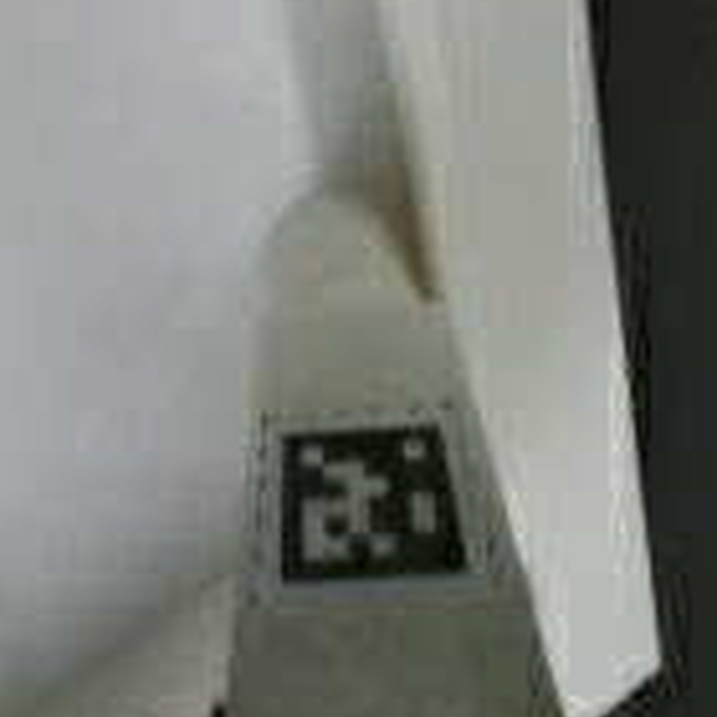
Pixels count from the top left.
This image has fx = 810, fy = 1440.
(1) What's the camera's distance to the tabletop located at [7, 207]? Answer in a sentence.
Solution: The tabletop located at [7, 207] sits about 5.5 inches away.
(2) Can you tell if the spot at [647, 699] is closer to the camera than the spot at [53, 115]?
Solution: no
(3) distance camera the spot at [197, 576]
Tell me briefly.
Solution: Approximately 6.3 inches.
